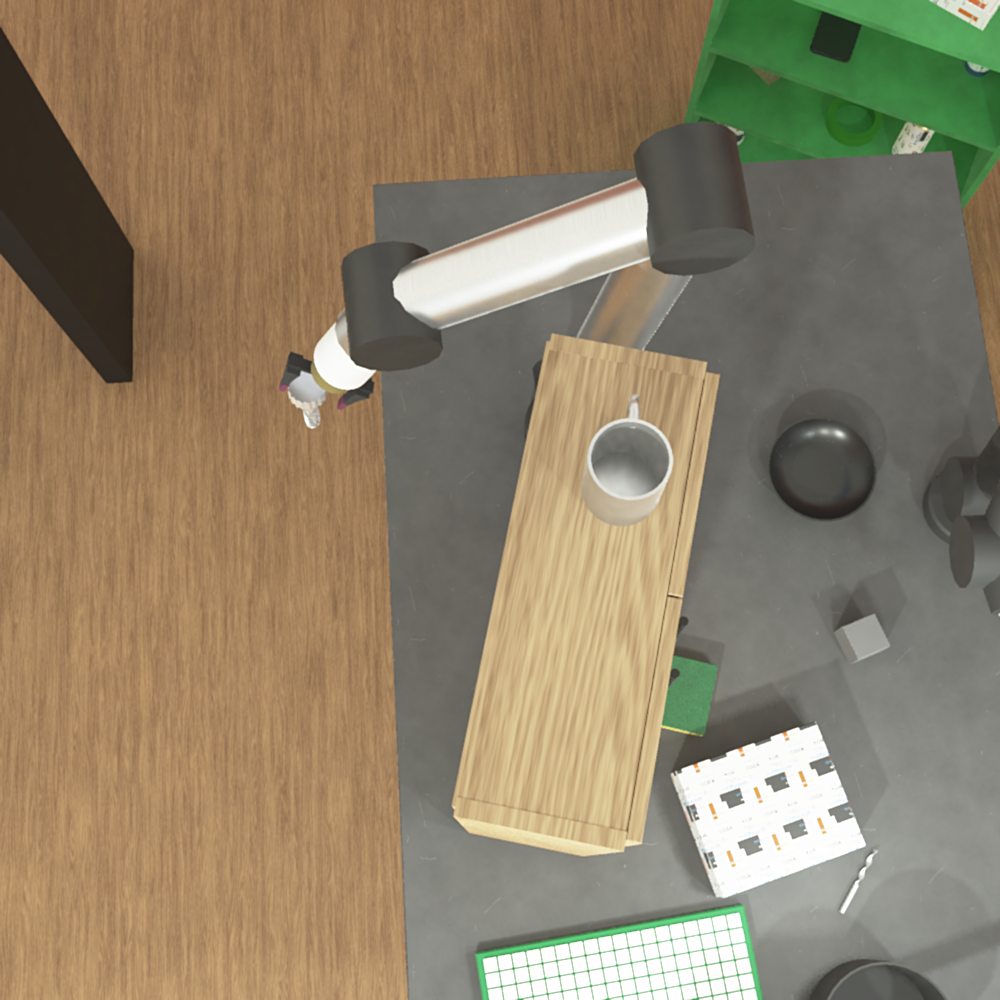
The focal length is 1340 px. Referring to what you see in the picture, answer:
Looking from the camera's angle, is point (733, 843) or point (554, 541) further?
point (733, 843)

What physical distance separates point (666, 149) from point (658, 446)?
0.930 feet

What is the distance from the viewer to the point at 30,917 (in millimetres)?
2604

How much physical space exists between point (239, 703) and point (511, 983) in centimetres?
113.8

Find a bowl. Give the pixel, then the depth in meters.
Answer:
(822, 469), 1.930 meters

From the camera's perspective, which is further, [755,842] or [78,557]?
[78,557]

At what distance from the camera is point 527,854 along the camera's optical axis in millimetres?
1793

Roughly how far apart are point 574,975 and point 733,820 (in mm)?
288

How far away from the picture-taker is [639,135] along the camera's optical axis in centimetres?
305.0

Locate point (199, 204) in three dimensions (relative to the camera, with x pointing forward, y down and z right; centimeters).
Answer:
(300.5, -66.2, -67.4)

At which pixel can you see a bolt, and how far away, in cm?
(307, 397), 165.1 cm

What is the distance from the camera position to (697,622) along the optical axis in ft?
6.153

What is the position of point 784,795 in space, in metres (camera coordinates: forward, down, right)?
(1.749, 0.386, 0.371)

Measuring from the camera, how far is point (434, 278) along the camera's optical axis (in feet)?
4.601

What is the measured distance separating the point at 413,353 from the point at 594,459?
0.296 meters

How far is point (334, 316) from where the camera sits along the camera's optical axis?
2934mm

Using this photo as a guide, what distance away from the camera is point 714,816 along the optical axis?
1742mm

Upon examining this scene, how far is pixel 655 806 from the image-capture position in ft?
5.937
